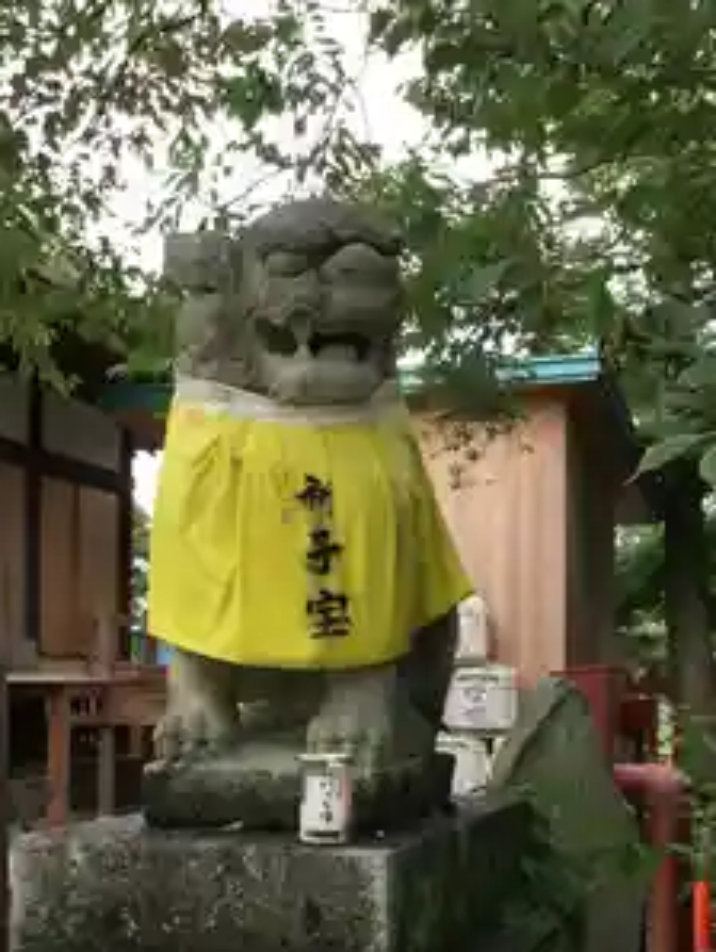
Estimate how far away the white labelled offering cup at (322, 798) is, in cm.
213.3
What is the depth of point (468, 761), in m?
8.113
